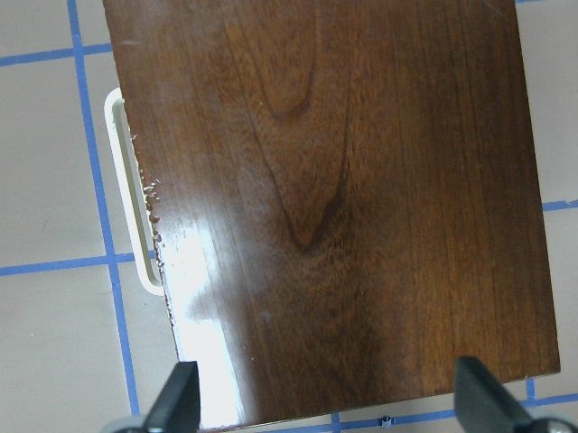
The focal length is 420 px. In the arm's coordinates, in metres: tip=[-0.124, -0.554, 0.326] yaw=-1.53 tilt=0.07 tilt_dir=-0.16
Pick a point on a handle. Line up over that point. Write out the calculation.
Handle: at (113, 103)
Where the gripper would land: (309, 293)
Error right in the image: about -0.147 m
Error up in the image: about 0.142 m
Image right, in the arm's axes = (cos(yaw), sin(yaw)) = (cos(-1.53), sin(-1.53)) = (0.041, -0.999)
Image up, in the arm's axes = (-sin(yaw), cos(yaw)) = (0.999, 0.041)
Move = error right * image right + error up * image up = -0.147 * (0.041, -0.999) + 0.142 * (0.999, 0.041) = (0.136, 0.153) m
New position = tip + move = (-0.124, -0.554) + (0.136, 0.153) = (0.012, -0.401) m
Length of the move = sqrt(0.136^2 + 0.153^2) = 0.205 m
Lined up before moving (within 0.02 m)? 0.205 >= 0.02, so no
